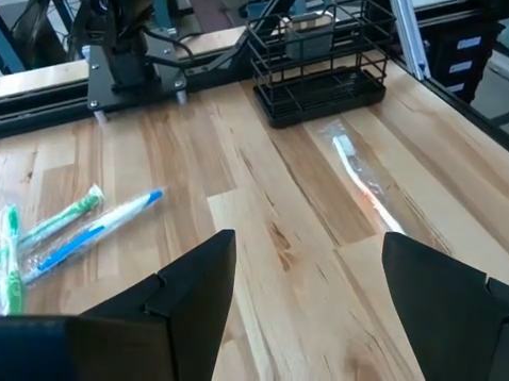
How far must I push the gripper forward so the fingertips line up with the wrapped orange-and-white toothbrush near (364, 184)? Use mm. -> 230 mm
